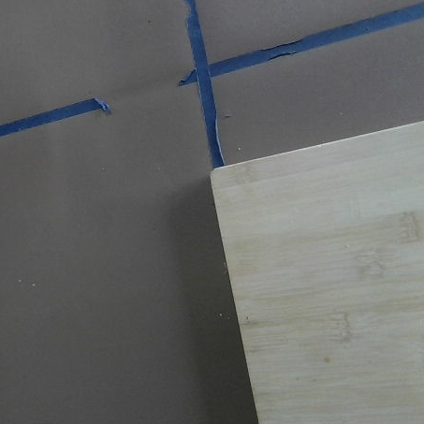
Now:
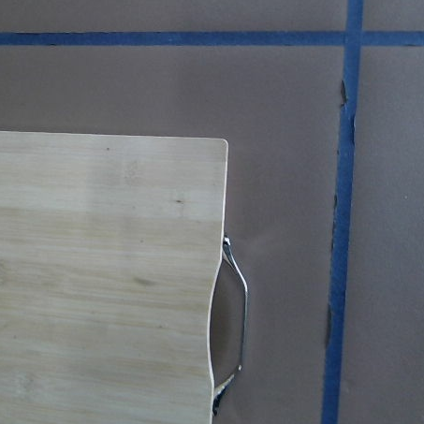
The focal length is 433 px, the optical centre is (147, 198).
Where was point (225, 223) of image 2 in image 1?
out of view
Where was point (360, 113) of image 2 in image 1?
out of view
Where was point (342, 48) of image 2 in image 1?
out of view
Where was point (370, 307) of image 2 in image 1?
out of view
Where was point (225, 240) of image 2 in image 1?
out of view
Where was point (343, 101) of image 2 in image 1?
out of view
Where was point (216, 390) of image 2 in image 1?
out of view
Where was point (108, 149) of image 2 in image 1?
out of view
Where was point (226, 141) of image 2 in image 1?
out of view
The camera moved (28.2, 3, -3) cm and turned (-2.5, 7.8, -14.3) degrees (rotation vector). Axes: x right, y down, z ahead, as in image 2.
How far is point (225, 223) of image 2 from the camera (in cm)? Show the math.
In image 1: out of view, so can't triangulate
Depth by eye ≈ 29.8 cm
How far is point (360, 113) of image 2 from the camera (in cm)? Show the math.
In image 1: out of view, so can't triangulate
Depth by eye ≈ 28.7 cm
